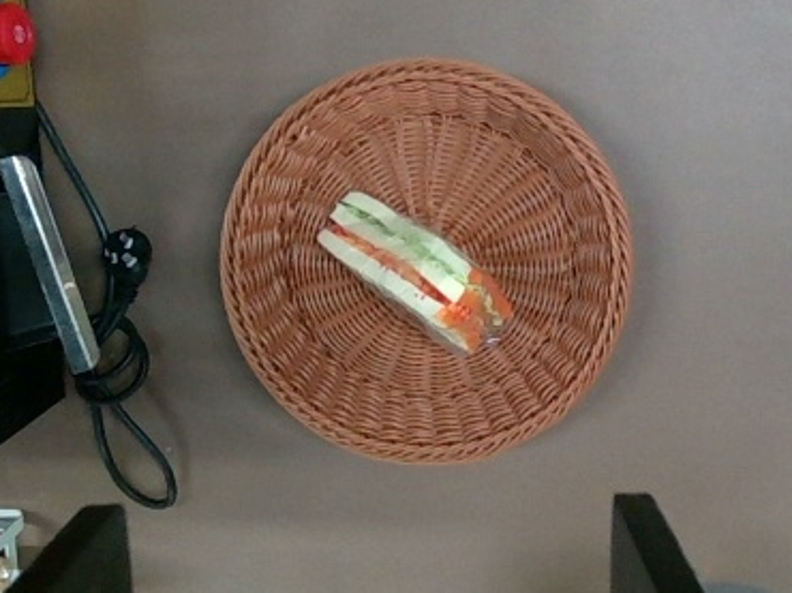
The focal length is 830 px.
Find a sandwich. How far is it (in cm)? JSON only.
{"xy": [414, 270], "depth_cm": 53.8}
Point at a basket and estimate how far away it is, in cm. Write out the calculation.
Position in the image: (268, 332)
Endpoints: (221, 262), (632, 262)
Size in the image = 632 - 221 = 411 px
True size ≈ 29.2 cm
Distance = focal length · true size / size in the image = 830 · 29.2 / 411 = 59.0 cm
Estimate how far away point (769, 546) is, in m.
0.68
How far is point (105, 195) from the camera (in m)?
0.64
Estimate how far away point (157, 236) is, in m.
0.64
